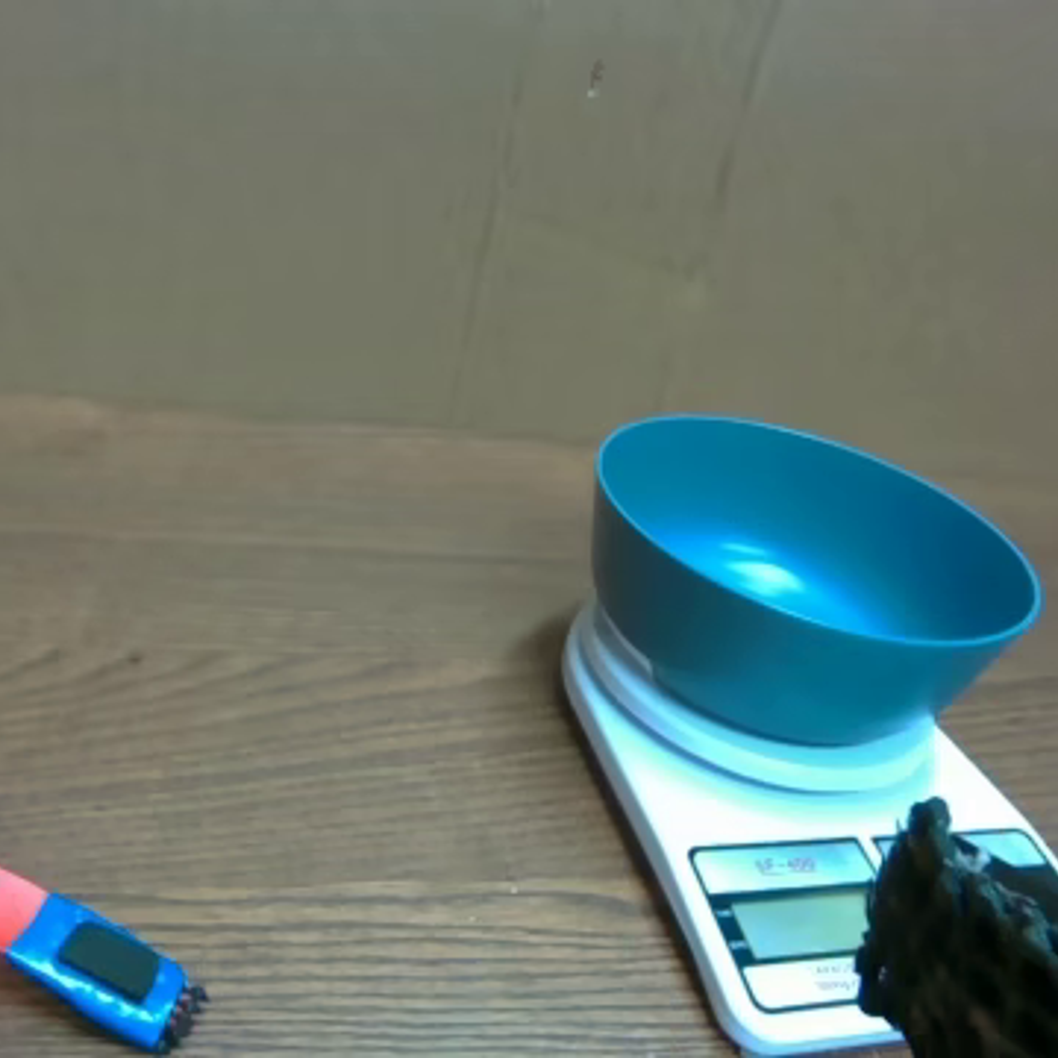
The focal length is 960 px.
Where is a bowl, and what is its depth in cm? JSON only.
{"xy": [818, 592], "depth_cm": 43.3}
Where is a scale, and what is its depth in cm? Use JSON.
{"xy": [765, 818], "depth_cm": 32.9}
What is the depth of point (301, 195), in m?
0.553
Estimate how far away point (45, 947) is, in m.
0.248
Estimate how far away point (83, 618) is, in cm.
39.7
